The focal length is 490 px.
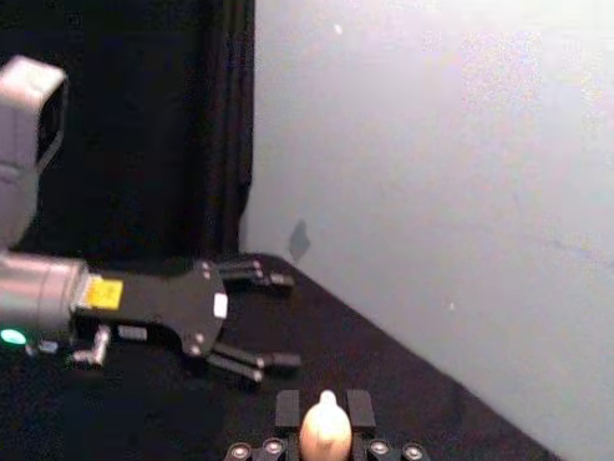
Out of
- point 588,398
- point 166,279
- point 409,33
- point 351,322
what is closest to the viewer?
point 166,279

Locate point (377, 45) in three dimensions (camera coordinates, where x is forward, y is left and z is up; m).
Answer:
(0.620, -0.088, 0.230)

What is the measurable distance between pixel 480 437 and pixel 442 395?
2.56 inches

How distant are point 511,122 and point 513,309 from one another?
0.577 feet

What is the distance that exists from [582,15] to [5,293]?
0.471 metres

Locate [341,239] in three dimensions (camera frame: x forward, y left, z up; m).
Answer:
(0.710, -0.050, -0.014)

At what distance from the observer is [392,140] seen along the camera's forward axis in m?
0.604

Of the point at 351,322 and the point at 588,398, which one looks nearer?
the point at 588,398

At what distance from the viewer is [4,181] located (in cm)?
24.8

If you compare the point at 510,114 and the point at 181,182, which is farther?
the point at 181,182

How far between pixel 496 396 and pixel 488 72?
320 millimetres

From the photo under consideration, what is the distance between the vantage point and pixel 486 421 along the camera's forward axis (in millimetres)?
454

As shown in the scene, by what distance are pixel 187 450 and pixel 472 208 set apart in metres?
0.353

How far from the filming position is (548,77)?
0.429 metres

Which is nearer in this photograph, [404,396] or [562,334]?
[562,334]

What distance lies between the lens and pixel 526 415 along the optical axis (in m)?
0.457

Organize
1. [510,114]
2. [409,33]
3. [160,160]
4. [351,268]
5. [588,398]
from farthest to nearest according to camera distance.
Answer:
[160,160] → [351,268] → [409,33] → [510,114] → [588,398]

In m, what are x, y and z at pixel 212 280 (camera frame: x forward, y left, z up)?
(0.352, 0.068, -0.037)

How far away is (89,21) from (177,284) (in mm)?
669

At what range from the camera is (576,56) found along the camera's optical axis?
1.339 ft

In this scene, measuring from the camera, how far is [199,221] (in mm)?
970

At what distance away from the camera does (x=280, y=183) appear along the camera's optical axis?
86.2cm

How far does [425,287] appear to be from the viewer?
0.568m
